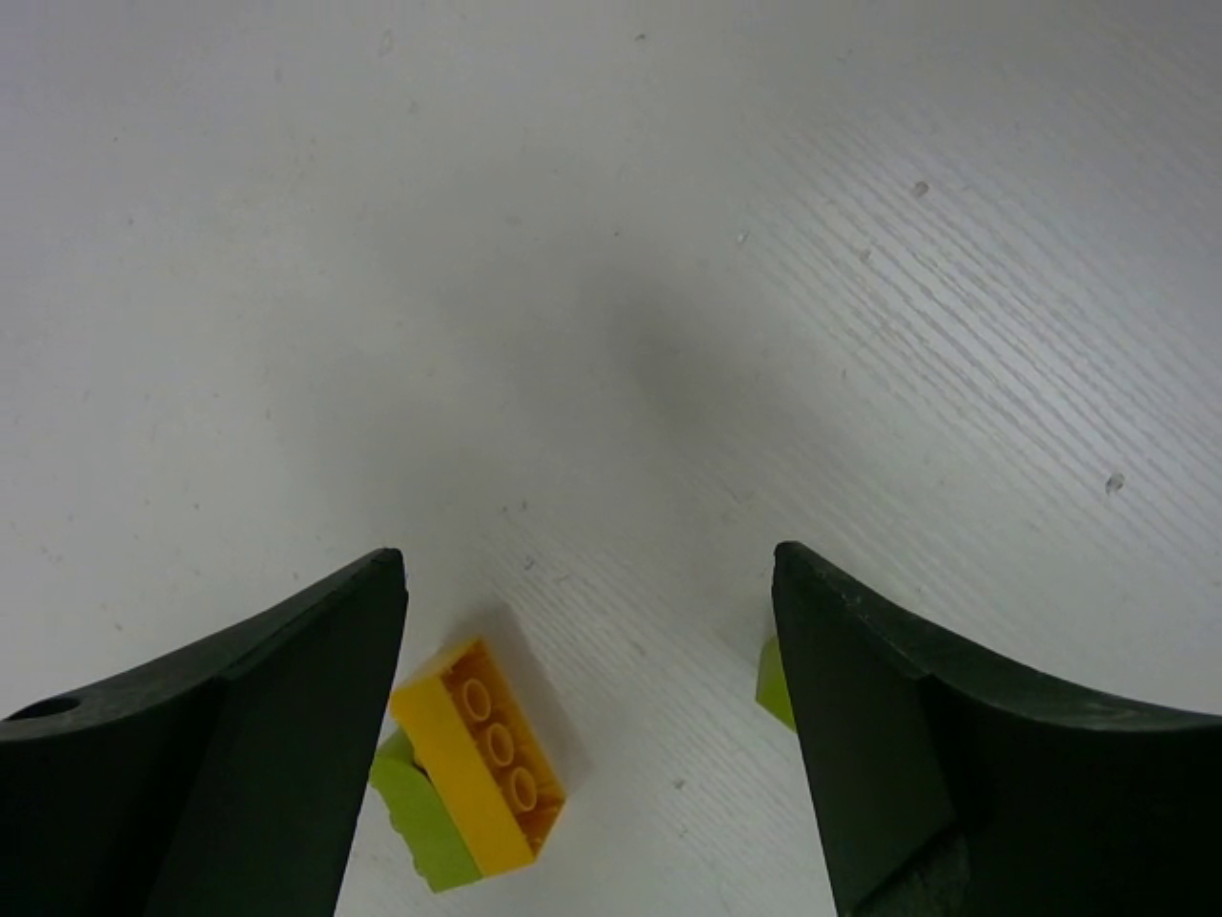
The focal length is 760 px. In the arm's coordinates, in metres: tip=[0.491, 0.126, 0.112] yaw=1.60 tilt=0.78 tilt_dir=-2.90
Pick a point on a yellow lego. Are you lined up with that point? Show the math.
Yellow lego: at (485, 765)
Where the gripper would land, going straight down: (653, 497)
Error right in the image ≈ -0.045 m
Error up in the image ≈ -0.077 m
Image right, in the arm's axes = (cos(yaw), sin(yaw)) = (cos(1.60), sin(1.60)) = (-0.029, 1.000)
Image up, in the arm's axes = (-sin(yaw), cos(yaw)) = (-1.000, -0.029)
Move = error right × image right + error up × image up = -0.045 × (-0.029, 1.000) + (-0.077) × (-1.000, -0.029) = (0.078, -0.043) m
Goal = tip + move = (0.491, 0.126) + (0.078, -0.043) = (0.569, 0.083) m
Distance to move = √(0.078² + (-0.043)²) = 0.089 m
Lined up (within 0.02 m)? 0.089 ≥ 0.02, so no
